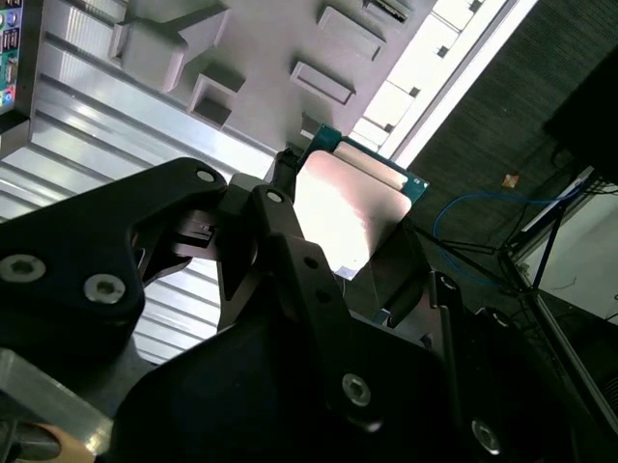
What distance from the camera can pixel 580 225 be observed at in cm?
124.9

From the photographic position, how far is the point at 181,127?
1.240 feet

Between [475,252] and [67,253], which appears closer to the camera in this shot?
[67,253]

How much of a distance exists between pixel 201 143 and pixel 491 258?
135.4cm

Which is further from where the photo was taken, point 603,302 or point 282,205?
point 603,302

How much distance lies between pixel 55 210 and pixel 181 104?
32.3 cm

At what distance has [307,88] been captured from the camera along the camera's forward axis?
1.088 ft

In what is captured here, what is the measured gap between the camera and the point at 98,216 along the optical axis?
0.249 ft

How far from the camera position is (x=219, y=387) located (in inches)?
2.43

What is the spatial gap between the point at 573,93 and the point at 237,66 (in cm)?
118.3

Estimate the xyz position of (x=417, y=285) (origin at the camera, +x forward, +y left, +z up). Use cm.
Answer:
(12.6, -3.6, -1.9)

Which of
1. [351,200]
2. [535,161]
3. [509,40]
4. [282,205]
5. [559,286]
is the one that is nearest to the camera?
[282,205]

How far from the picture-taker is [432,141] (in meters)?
1.24

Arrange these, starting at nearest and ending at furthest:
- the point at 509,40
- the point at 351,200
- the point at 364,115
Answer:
the point at 351,200 < the point at 364,115 < the point at 509,40

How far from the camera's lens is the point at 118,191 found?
85mm

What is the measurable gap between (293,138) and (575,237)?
1.29m

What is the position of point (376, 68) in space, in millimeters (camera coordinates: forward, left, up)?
(328, -59, 140)

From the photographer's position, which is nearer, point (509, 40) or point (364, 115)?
point (364, 115)

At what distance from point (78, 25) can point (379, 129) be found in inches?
11.14

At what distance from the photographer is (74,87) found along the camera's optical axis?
0.36m

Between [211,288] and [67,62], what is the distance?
29.6cm

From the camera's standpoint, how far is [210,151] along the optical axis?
0.39 m

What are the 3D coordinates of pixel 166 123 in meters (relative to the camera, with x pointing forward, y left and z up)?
(0.376, 0.140, 0.105)
